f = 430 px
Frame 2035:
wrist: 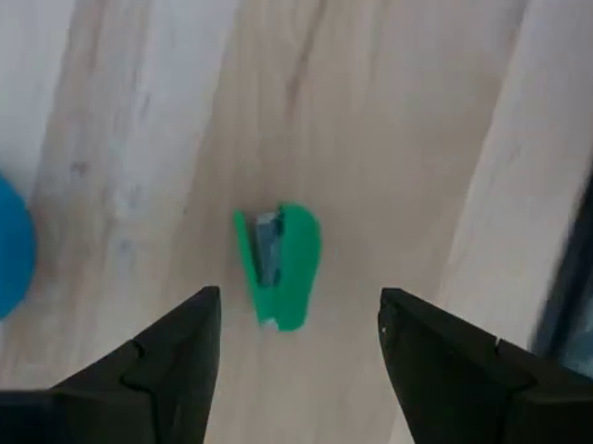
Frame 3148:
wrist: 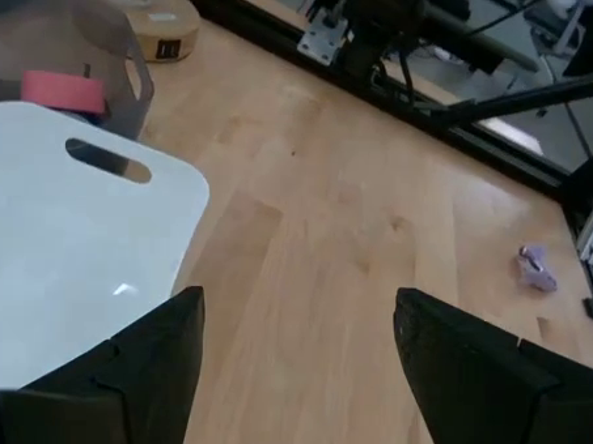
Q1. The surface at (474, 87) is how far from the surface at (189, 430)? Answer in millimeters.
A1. 886 mm.

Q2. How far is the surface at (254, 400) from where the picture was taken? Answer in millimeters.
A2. 270 mm.

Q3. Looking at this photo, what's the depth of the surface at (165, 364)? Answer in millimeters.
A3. 73 mm.

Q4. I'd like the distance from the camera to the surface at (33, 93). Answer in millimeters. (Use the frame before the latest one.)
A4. 122 mm.

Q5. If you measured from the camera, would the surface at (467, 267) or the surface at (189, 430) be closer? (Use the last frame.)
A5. The surface at (189, 430).

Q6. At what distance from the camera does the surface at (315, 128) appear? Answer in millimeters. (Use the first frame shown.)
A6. 142 mm.

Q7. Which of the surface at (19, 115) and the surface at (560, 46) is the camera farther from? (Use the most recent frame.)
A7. The surface at (560, 46).

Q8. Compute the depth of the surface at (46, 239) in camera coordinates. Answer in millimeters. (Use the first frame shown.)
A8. 127 mm.

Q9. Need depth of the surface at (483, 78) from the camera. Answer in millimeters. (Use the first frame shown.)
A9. 152 mm.

